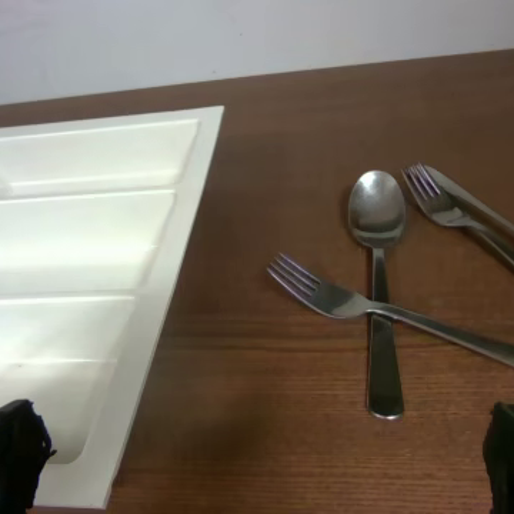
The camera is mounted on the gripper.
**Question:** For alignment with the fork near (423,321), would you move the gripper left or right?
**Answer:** right

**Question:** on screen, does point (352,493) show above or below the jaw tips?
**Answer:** below

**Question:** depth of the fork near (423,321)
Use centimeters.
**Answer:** roughly 28 centimetres

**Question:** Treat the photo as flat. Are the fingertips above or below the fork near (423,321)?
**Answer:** below

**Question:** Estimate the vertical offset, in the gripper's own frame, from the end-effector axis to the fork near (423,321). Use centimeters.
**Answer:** 8 centimetres down

